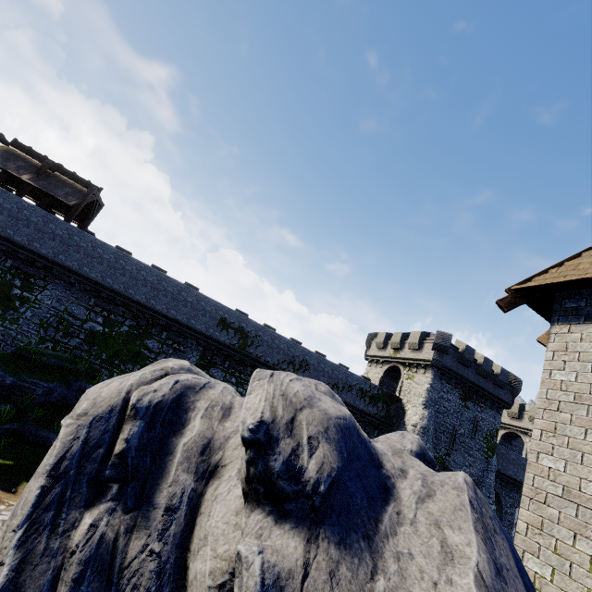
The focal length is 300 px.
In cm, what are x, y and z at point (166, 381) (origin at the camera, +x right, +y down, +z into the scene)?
(-161, 106, 367)

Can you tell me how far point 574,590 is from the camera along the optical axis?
4000mm

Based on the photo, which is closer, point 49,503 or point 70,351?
point 49,503

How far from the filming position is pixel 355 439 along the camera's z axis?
3.34 meters

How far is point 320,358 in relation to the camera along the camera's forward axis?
2506 cm

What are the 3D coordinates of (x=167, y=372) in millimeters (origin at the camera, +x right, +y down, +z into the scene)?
(-1738, 1035, 4016)

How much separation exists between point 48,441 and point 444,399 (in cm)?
2771

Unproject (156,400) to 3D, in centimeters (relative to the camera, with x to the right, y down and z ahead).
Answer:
(-159, 120, 338)

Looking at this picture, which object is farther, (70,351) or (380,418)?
(380,418)

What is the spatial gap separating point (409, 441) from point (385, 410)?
80.5ft

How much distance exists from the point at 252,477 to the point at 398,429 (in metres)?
28.1

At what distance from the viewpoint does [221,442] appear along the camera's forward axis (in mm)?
3393

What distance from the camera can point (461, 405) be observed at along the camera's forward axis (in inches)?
1066

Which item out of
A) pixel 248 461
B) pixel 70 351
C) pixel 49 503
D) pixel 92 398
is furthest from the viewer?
pixel 70 351

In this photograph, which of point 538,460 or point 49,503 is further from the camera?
point 538,460

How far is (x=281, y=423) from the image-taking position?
256 centimetres

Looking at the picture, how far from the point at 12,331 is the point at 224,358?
505 inches

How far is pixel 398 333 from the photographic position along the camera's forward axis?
1241 inches

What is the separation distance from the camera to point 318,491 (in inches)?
87.6

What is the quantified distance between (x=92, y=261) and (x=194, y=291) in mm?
6718

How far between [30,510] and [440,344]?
93.3 ft

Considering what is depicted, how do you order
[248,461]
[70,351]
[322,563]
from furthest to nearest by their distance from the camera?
[70,351], [248,461], [322,563]

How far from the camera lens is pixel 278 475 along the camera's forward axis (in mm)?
2223
